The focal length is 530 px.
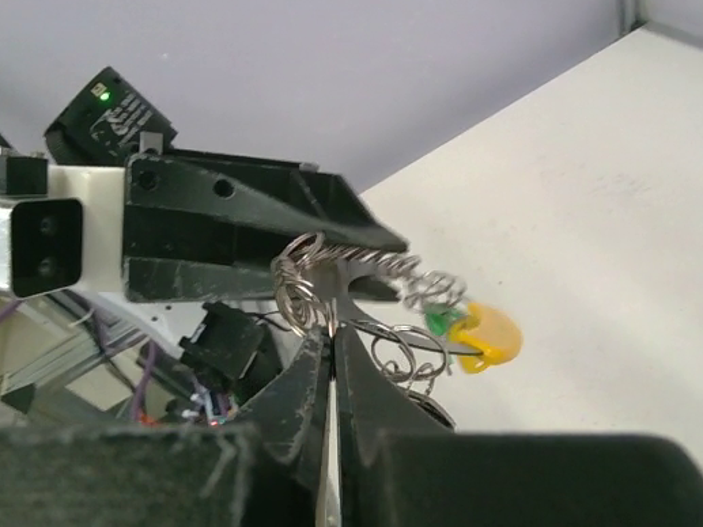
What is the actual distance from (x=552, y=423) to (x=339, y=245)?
1.248 ft

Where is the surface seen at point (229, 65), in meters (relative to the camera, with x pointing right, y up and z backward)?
(-0.166, 0.268, -0.717)

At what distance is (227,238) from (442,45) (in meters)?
0.676

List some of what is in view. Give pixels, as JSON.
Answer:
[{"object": "small green tag", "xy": [445, 319]}]

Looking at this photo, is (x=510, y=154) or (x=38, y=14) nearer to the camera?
(x=38, y=14)

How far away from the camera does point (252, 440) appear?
3.4 centimetres

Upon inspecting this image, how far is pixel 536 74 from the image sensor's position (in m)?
0.891

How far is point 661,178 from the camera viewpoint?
630 millimetres

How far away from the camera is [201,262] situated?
0.235 metres

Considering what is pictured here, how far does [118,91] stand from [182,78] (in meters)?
0.449

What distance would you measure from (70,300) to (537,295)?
692 mm

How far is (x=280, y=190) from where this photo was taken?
0.258 m

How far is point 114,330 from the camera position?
2.853 ft

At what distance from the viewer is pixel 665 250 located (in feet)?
1.860

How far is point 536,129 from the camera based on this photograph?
77.5 cm

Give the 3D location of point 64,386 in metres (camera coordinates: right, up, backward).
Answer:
(-0.488, -0.209, -0.878)

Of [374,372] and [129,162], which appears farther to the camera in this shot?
[129,162]

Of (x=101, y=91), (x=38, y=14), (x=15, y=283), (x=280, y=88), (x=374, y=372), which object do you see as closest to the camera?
(x=374, y=372)
